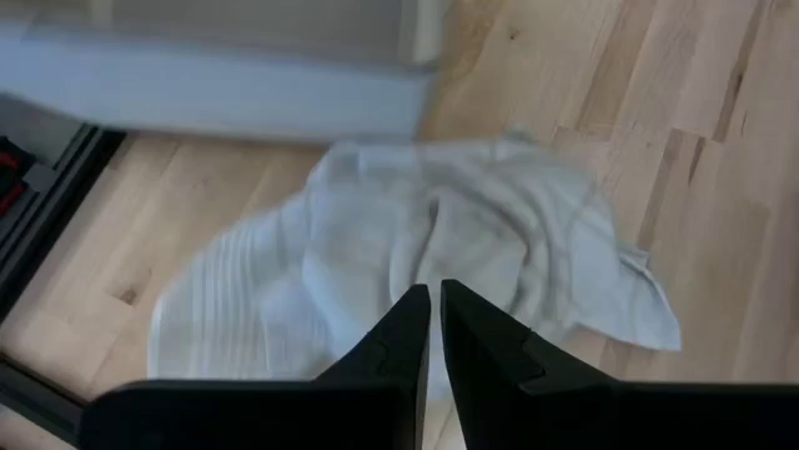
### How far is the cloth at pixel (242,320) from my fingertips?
0.233m

